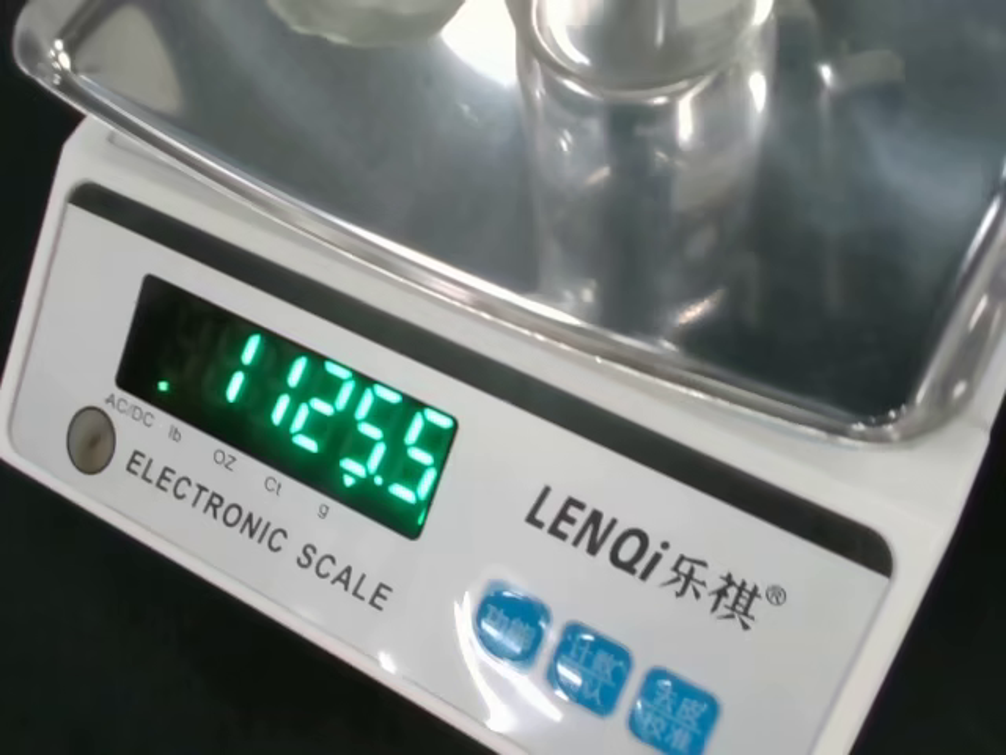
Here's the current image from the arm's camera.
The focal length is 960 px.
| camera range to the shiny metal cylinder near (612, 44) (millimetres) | 175 |
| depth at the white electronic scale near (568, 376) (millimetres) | 169 |
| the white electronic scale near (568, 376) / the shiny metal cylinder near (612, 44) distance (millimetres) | 61 |
